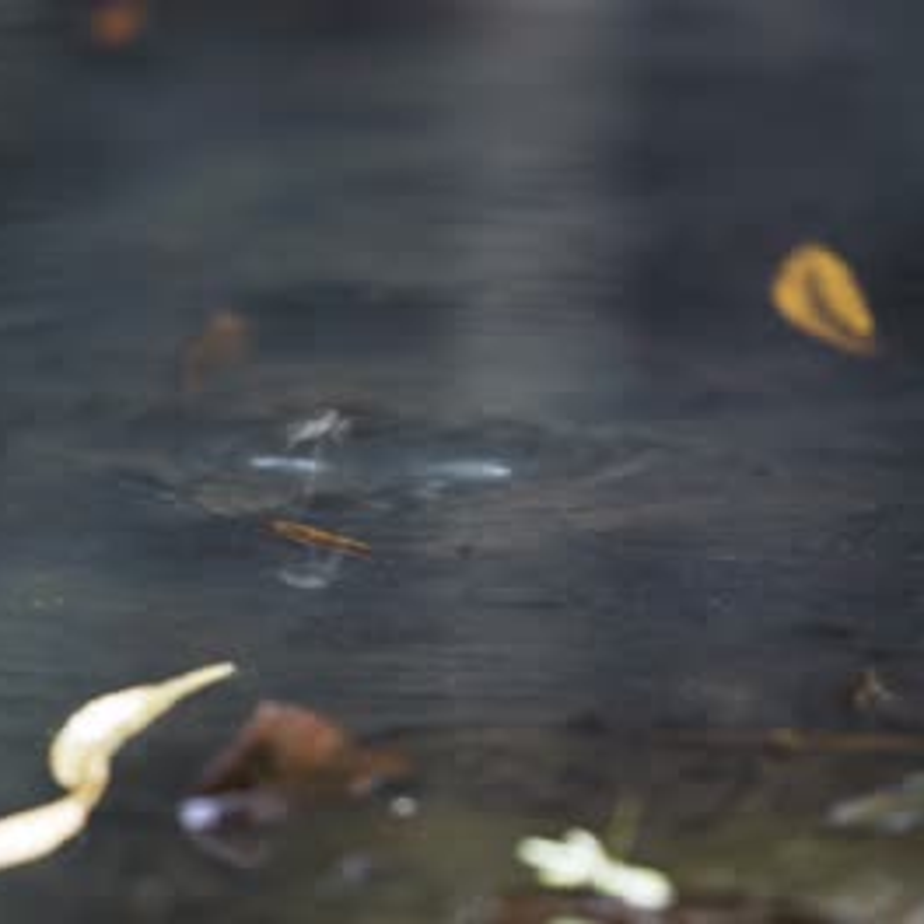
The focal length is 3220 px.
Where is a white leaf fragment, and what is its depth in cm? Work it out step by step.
Pixel: (593, 869)
Endpoints: (519, 845), (673, 897)
Size in the image = √((673 − 519)² + (897 − 845)²) = 163 px
True size ≈ 2.6 cm
Distance from the camera = focal length × true size / size in the image = 3220 × 2.6 / 163 = 51.4 cm
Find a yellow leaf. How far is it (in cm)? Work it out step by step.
Pixel: (824, 299)
Endpoints: (789, 253), (873, 351)
Size in the image = √((873 − 789)² + (351 − 253)²) = 129 px
True size ≈ 3.5 cm
Distance from the camera = focal length × true size / size in the image = 3220 × 3.5 / 129 = 87.4 cm
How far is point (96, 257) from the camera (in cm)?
91.5
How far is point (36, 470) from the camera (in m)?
0.715
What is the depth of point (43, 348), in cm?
82.1
